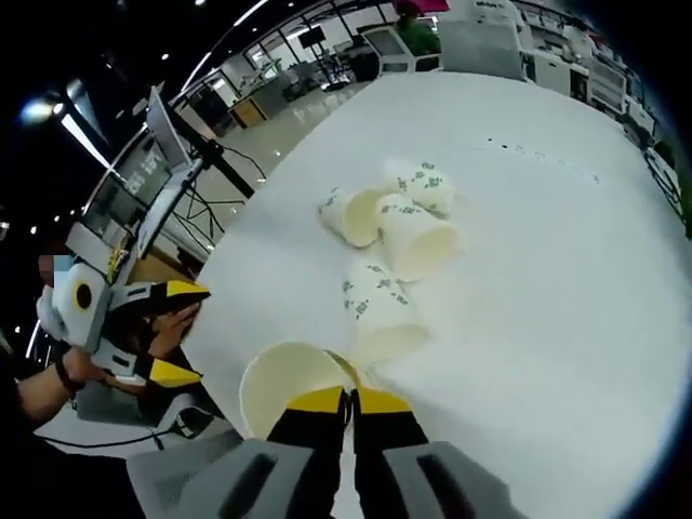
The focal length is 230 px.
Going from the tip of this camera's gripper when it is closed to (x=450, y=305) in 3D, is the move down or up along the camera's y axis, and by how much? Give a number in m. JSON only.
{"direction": "up", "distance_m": 0.026}

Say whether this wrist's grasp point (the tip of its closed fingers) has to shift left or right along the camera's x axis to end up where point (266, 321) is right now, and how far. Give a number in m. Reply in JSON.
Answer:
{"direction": "left", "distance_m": 0.124}

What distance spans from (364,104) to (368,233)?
0.561 meters

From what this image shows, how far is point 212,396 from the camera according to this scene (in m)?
0.277

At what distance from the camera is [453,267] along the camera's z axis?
236mm

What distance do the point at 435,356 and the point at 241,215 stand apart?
0.481 m

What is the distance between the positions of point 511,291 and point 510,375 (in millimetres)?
89

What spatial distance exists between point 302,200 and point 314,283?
0.187 metres

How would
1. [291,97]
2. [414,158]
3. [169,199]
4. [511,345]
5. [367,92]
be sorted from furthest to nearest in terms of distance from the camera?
1. [291,97]
2. [367,92]
3. [169,199]
4. [414,158]
5. [511,345]

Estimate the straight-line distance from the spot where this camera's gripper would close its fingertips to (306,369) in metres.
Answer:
0.042

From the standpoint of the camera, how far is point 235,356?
29.5 cm

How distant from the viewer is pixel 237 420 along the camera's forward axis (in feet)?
0.798

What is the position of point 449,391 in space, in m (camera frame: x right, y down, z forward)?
(0.097, 0.109, 0.181)

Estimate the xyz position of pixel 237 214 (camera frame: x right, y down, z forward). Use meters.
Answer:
(-0.264, -0.152, 0.485)

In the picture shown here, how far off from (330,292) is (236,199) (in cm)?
247.9

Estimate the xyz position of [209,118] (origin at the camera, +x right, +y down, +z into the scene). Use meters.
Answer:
(-3.289, -3.805, 3.646)

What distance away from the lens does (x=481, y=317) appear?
0.656 feet

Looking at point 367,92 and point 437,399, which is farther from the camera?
point 367,92

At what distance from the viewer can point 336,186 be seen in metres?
0.380

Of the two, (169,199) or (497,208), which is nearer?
(497,208)

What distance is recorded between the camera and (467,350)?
0.629 feet

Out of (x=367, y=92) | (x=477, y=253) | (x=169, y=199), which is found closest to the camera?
(x=477, y=253)

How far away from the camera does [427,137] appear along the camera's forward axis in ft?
1.188

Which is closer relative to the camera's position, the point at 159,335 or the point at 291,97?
the point at 159,335

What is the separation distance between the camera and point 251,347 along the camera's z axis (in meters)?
0.291

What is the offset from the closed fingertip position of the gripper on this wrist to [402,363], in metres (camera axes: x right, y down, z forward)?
(0.044, 0.031, 0.084)

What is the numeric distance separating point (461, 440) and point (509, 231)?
241 millimetres
